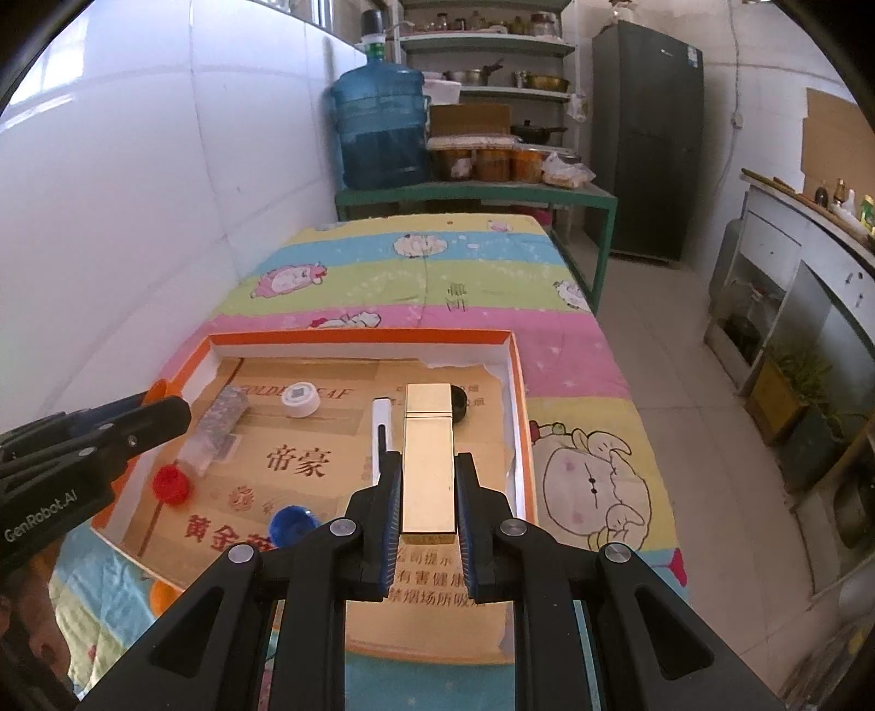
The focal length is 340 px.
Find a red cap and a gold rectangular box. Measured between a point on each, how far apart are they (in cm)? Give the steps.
Red cap: at (171, 484), depth ~ 18.7 cm
Gold rectangular box: at (428, 459), depth ~ 11.5 cm
Offset in the image plane ~ 20.0 cm
Depth offset = 18.7 - 11.5 = 7.2 cm
Total distance = sqrt(offset in the image plane**2 + depth offset**2) = sqrt(20.0**2 + 7.2**2) = 21.3 cm
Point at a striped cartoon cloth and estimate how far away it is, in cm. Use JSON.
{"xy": [438, 273], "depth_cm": 42.0}
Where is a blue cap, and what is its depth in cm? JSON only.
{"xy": [290, 525], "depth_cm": 17.4}
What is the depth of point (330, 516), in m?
0.19
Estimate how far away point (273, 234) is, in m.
0.57
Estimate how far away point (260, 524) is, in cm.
18.0
